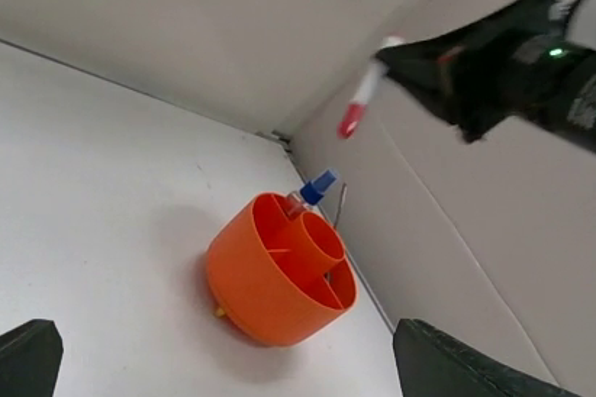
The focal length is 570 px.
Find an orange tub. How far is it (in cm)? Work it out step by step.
Position in the image: (280, 276)
Edges: (230, 223), (330, 322)
Size in pixels = √((330 − 230)² + (322 − 223)²) = 141 px
Physical size ≈ 14.1 cm
Distance from the camera = focal length × physical size ÷ size in pixels = 570 × 14.1 ÷ 141 = 57.0 cm
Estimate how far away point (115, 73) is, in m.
0.732
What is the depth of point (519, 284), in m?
0.779
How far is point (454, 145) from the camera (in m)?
0.843
